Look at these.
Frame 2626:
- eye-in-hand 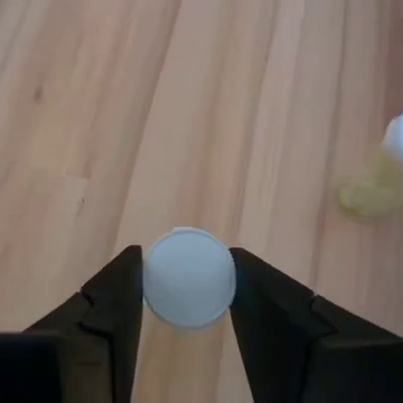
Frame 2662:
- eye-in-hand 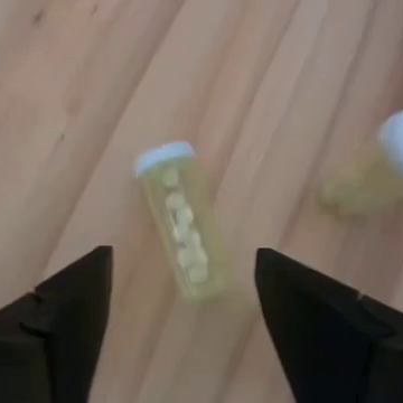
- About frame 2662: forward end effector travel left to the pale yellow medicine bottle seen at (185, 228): 5 cm
